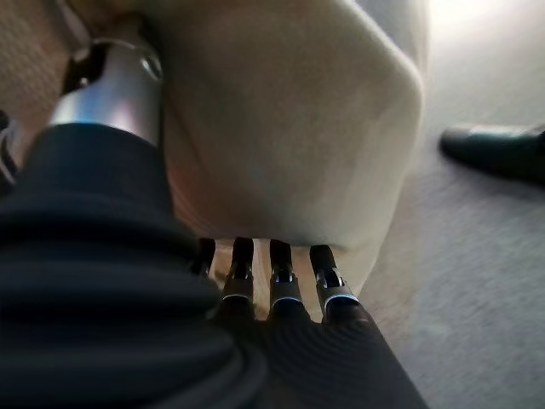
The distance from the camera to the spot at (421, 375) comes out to 26.7 cm.
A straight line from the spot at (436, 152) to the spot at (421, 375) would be 27.4 cm long.
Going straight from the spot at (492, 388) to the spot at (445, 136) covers 29.5 cm.
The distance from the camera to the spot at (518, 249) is 29.6 cm.
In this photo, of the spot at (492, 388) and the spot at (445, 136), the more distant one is the spot at (445, 136).
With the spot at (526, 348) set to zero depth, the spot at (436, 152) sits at 12.9 cm.
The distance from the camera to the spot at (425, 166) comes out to 37.5 cm.
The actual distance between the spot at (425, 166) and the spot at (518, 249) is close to 13.3 cm.
